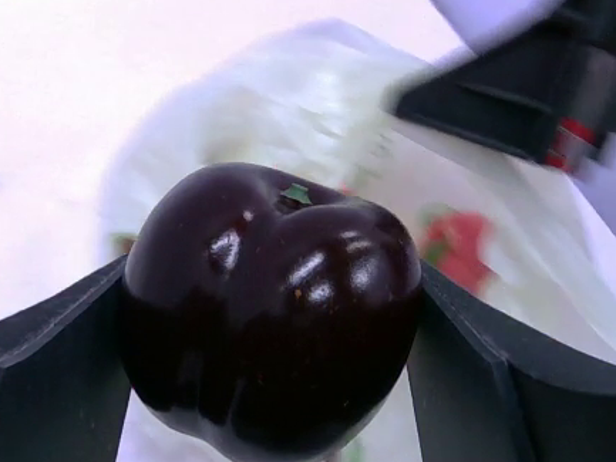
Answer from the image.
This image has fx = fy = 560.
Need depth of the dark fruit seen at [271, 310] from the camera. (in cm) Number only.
9.8
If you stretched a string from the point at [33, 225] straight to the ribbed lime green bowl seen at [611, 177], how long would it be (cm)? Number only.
not visible
